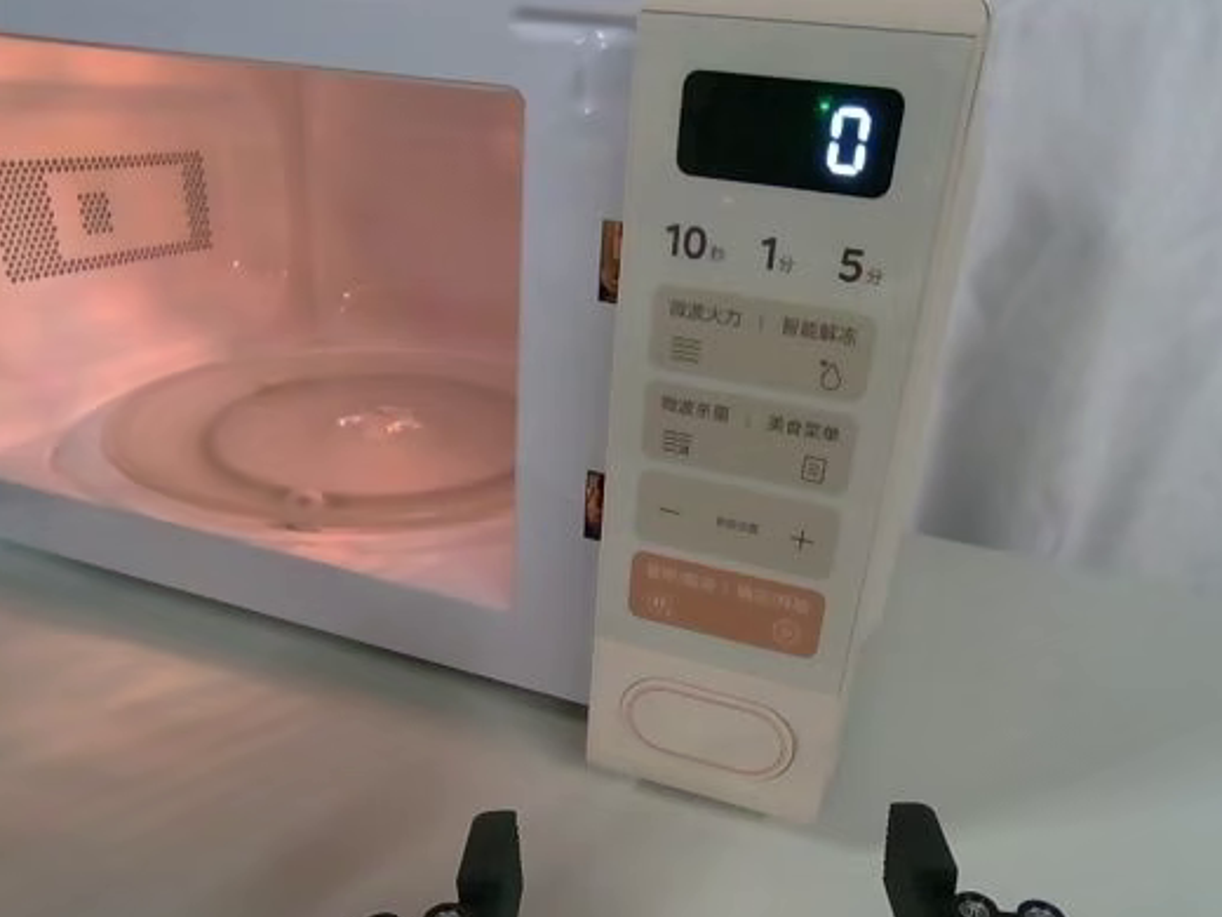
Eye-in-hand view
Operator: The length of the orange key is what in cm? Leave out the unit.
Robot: 5.8
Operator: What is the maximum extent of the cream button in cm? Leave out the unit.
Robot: 5.7
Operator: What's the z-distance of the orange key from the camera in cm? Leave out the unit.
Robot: 27.2
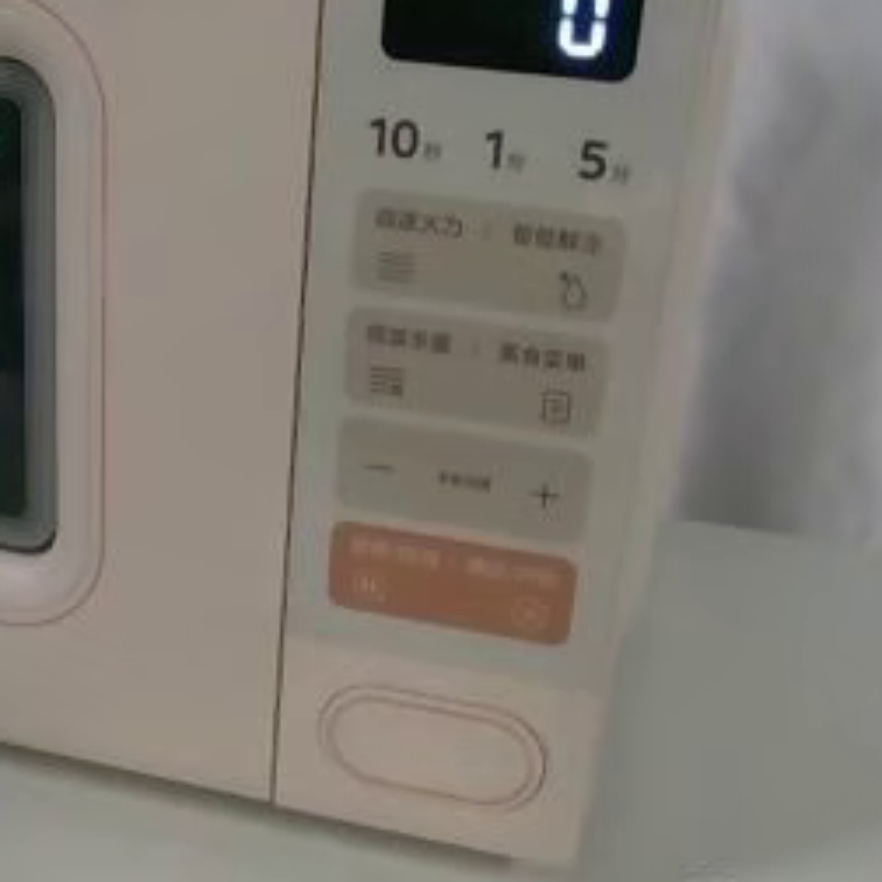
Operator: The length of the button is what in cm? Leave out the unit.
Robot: 5.7
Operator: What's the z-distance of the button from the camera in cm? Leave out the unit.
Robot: 34.3
